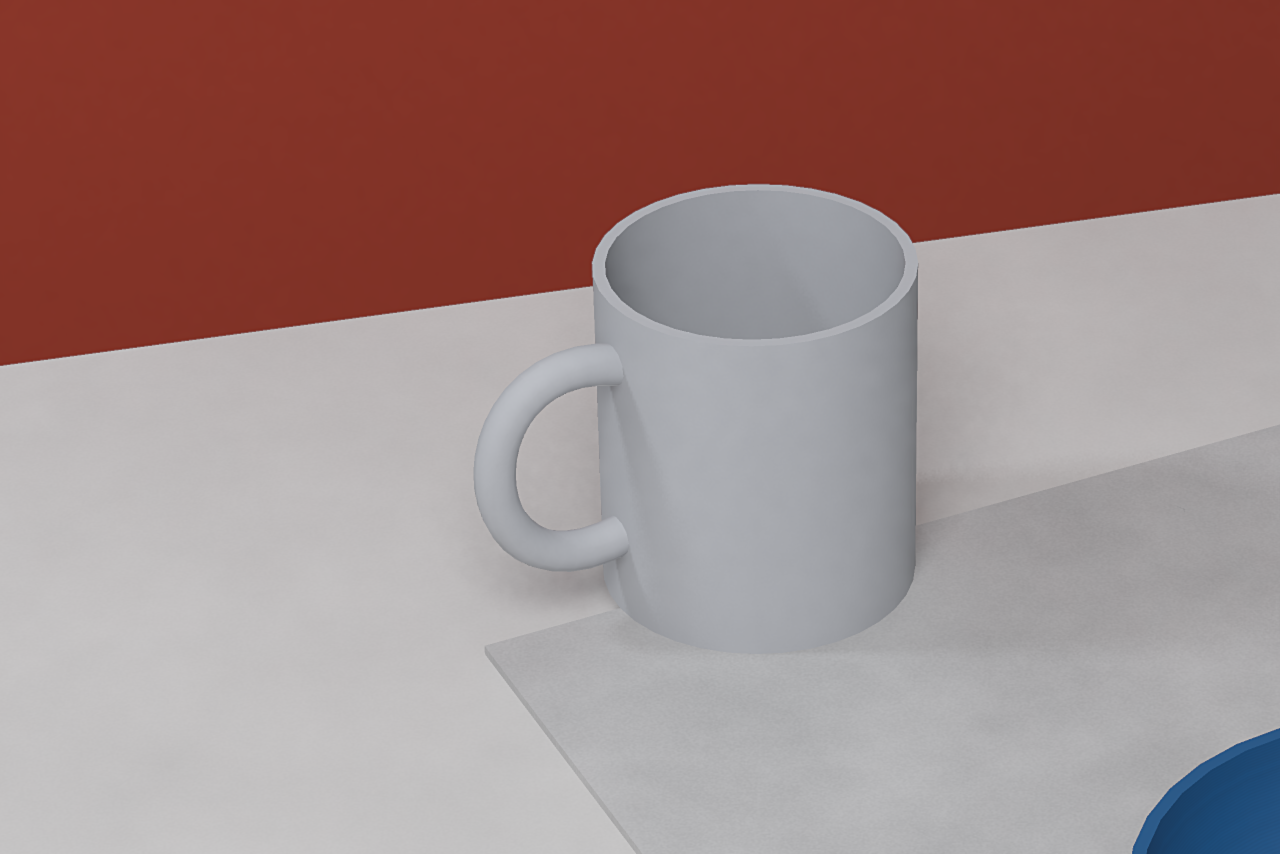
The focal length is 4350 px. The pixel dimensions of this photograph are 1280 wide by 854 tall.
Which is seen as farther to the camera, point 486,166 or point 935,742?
point 486,166

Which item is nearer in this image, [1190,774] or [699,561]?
[1190,774]

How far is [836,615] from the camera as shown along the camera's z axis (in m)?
1.042

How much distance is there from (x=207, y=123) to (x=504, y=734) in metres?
0.423

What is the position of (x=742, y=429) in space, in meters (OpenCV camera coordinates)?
(0.024, 0.001, 1.010)

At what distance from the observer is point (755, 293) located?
107.6cm

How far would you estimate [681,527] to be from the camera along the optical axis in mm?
1030

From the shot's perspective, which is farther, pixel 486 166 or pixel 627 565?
pixel 486 166

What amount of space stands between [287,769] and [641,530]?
0.103 m

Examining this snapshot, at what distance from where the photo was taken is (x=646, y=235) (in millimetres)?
1054

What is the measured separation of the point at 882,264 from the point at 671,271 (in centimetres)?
5.3

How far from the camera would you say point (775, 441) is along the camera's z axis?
1011 mm

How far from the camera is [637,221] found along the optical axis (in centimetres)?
105.0

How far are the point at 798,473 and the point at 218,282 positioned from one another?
44.8cm

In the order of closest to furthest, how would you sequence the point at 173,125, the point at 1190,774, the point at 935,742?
the point at 1190,774 → the point at 935,742 → the point at 173,125

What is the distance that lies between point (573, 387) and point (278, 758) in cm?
11.1

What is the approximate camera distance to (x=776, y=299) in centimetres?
107.6

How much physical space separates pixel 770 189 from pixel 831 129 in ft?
1.280

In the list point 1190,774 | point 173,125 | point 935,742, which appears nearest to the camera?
point 1190,774

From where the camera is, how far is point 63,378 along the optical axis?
116.5cm

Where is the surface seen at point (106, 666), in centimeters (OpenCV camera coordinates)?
(-12.9, 5.8, 105.0)

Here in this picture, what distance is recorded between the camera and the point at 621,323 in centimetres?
101.4

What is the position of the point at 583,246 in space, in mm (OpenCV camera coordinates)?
(-19, -60, 1449)
